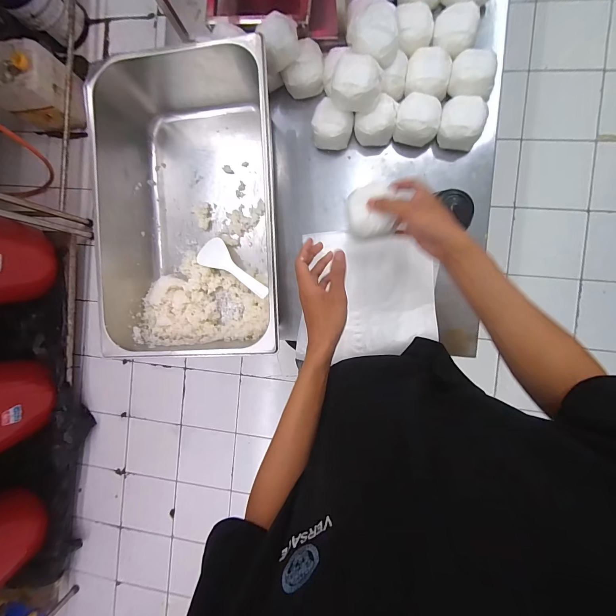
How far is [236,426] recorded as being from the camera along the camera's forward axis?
155.9 centimetres

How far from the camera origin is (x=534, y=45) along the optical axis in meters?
1.38

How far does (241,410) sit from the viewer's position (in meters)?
1.55

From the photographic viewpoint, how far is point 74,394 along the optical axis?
1593 mm

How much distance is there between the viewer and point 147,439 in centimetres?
164.6

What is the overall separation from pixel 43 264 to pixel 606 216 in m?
2.56

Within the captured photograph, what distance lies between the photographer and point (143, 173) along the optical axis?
637 mm

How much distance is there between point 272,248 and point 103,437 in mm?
1774

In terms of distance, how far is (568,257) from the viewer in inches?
52.21

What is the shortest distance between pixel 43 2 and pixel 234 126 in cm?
162.7

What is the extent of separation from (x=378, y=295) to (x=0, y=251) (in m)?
1.57

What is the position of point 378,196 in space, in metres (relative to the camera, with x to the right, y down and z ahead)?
(0.103, -0.163, 0.442)

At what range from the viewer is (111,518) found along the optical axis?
65.54 inches

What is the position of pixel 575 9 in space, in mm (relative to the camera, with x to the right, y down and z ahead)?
(1139, -1272, 1293)

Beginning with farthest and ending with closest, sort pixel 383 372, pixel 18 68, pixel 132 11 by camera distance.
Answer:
pixel 132 11, pixel 18 68, pixel 383 372

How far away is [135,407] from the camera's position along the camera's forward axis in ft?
5.40

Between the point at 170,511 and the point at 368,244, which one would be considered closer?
the point at 368,244

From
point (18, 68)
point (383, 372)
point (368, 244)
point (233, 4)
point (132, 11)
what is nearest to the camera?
point (383, 372)

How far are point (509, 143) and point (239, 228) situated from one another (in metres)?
1.39

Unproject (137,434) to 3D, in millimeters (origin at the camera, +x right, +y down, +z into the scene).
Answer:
(-922, 685, 1645)

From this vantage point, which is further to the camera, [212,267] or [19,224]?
[19,224]

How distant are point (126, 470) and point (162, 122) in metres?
1.76

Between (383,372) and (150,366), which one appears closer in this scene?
(383,372)
